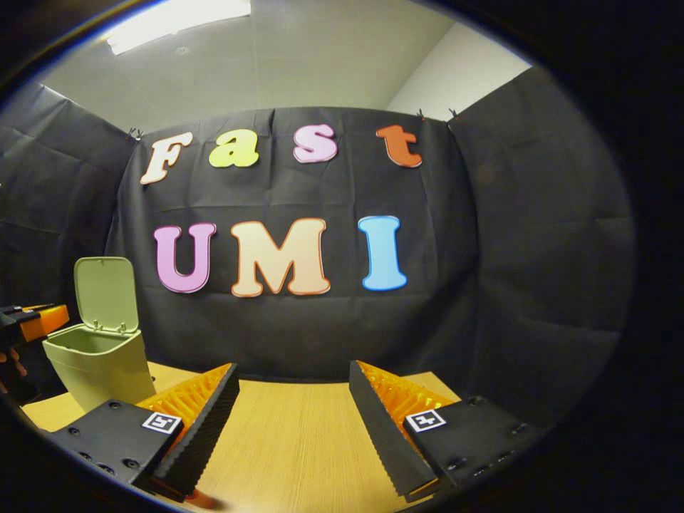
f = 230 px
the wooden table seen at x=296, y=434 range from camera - 39.5cm
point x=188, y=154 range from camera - 90.6cm
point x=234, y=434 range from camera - 35.3cm
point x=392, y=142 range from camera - 98.3cm
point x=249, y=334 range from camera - 77.9cm
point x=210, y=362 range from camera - 74.2cm
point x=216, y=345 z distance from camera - 75.9cm
